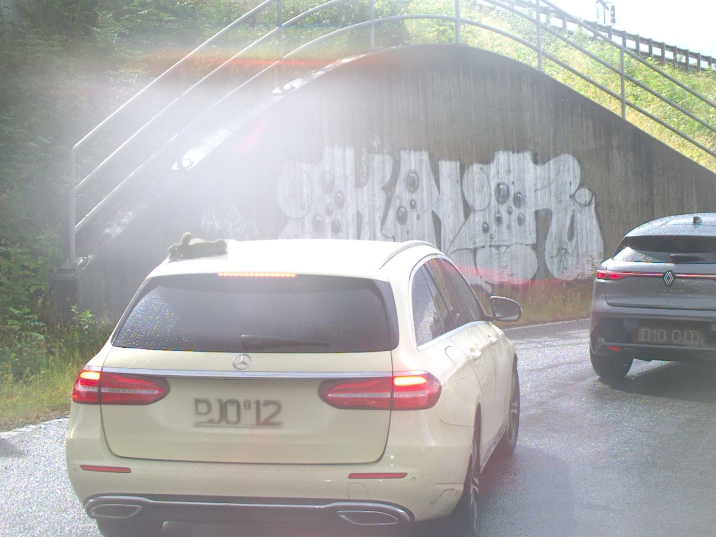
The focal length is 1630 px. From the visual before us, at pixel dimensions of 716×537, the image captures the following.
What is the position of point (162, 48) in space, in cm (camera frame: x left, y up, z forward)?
(262, 293, 2185)

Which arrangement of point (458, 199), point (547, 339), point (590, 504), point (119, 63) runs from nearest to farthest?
point (590, 504) < point (547, 339) < point (119, 63) < point (458, 199)

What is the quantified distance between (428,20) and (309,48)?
5.87 feet

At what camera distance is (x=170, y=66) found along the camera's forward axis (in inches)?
833

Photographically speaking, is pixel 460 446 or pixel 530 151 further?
pixel 530 151

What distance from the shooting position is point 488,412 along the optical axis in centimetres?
765

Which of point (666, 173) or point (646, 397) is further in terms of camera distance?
point (666, 173)

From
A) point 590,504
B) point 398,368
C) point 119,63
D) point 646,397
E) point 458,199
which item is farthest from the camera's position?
point 458,199

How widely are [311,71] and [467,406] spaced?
14.6 m

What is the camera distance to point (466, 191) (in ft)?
74.0

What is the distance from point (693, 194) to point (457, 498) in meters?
19.5

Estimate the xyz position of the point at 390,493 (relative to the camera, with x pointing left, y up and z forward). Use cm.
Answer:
(-13, -92, 672)

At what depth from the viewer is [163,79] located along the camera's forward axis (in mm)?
20145

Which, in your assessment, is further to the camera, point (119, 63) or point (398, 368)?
point (119, 63)

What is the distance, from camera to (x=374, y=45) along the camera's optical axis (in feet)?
73.1

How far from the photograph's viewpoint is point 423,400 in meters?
6.86

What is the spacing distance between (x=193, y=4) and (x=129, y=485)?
1581 centimetres

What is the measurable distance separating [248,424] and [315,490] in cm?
41

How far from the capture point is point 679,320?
45.6 feet

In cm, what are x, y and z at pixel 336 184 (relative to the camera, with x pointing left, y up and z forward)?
(28, 106, 2059)

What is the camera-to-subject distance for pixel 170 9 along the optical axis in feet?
72.2

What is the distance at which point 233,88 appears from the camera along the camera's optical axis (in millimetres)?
21039

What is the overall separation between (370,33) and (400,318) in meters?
15.9
